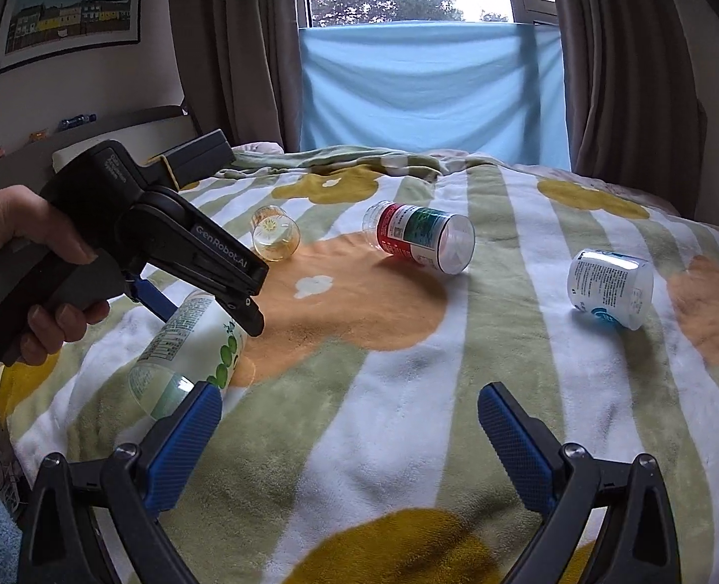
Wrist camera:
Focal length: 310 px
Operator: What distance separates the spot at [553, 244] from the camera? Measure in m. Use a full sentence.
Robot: From the viewpoint of this photo, the spot at [553, 244] is 0.356 m away.
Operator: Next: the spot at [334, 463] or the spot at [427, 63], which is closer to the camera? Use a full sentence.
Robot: Between the spot at [334, 463] and the spot at [427, 63], the one closer to the camera is the spot at [334, 463].
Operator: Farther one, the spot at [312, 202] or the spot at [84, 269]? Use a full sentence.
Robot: As for the spot at [312, 202] and the spot at [84, 269], the farther away is the spot at [312, 202].
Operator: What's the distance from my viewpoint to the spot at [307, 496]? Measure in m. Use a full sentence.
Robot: From the viewpoint of this photo, the spot at [307, 496] is 0.129 m away.
